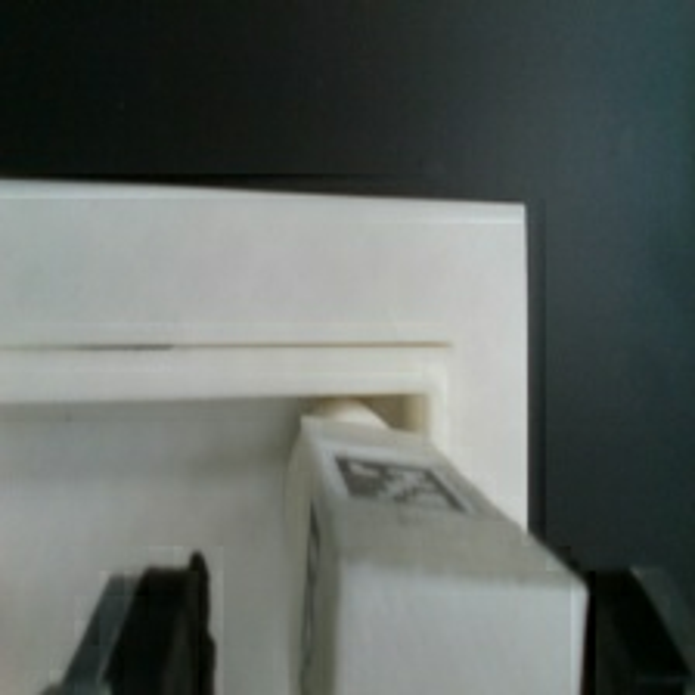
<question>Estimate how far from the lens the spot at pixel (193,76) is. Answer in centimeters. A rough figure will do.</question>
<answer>around 14 cm</answer>
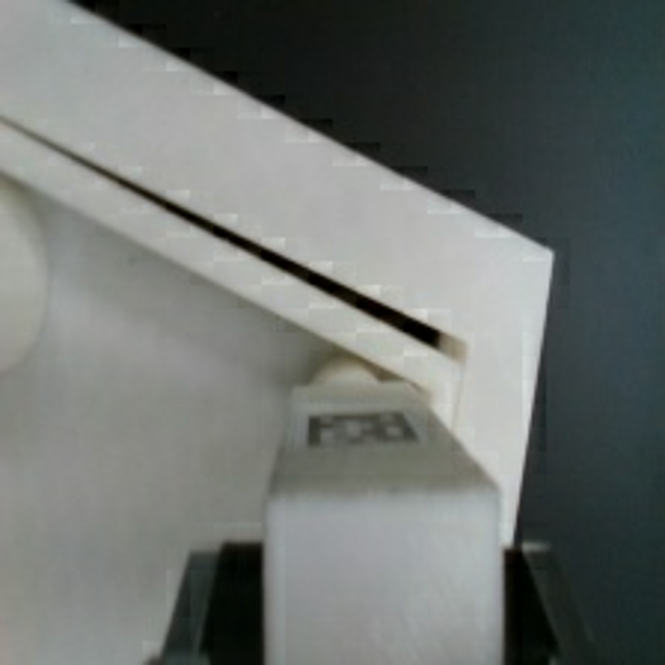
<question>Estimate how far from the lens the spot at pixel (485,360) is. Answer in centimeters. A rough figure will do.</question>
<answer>around 13 cm</answer>
